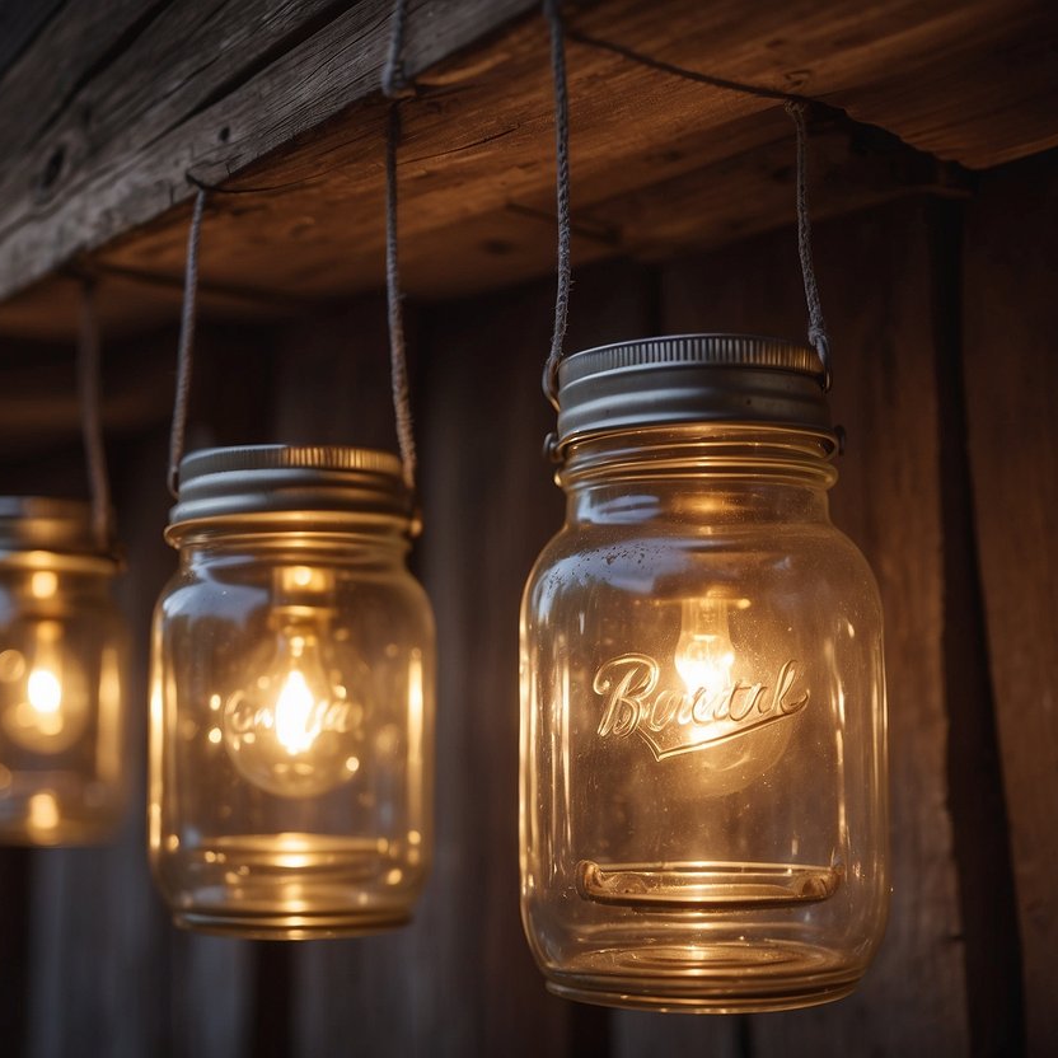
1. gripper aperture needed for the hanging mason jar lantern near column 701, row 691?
around 9.2 cm
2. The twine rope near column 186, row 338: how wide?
around 0.4 cm
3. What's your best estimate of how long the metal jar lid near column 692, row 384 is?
around 6.7 cm
